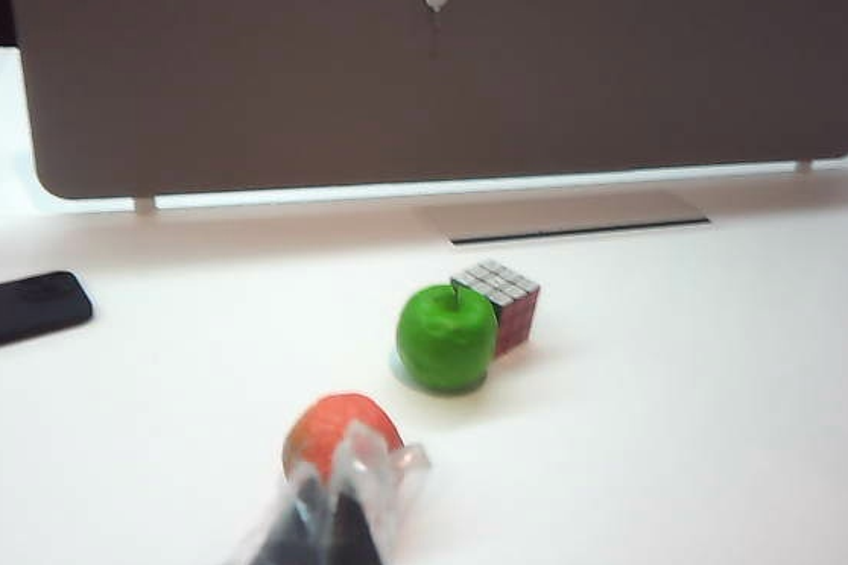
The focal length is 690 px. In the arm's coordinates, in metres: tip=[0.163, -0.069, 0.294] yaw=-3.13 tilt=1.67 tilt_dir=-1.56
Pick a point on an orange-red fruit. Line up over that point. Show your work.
Orange-red fruit: pixel (338, 436)
Spot straight below the gripper: below the image
Error right in the image ≈ -0.013 m
Error up in the image ≈ 0.243 m
Image right, in the arm's axes = (cos(yaw), sin(yaw)) = (cos(-3.13), sin(-3.13)) = (-1.000, -0.012)
Image up, in the arm's axes = (-sin(yaw), cos(yaw)) = (0.012, -1.000)
Move = error right * image right + error up * image up = -0.013 * (-1.000, -0.012) + 0.243 * (0.012, -1.000) = (0.016, -0.243) m
New position = tip + move = (0.163, -0.069) + (0.016, -0.243) = (0.179, -0.312) m
Distance to move = sqrt(0.016^2 + (-0.243)^2) = 0.244 m
Lined up to begin with (within 0.02 m)? 0.244 >= 0.02, so no
